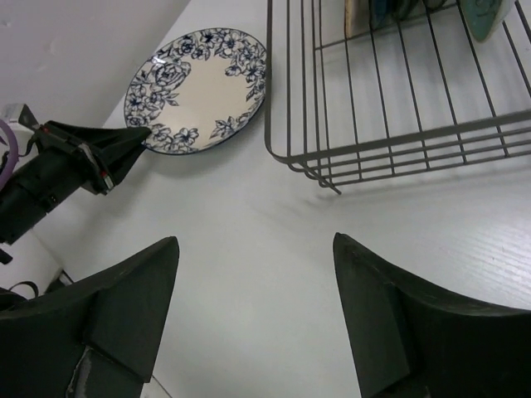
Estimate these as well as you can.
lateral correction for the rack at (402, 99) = right
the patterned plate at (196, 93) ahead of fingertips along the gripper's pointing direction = 0.362 m
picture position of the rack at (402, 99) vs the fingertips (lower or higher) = higher
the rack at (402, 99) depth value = 0.350 m
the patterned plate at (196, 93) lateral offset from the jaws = left 0.100 m
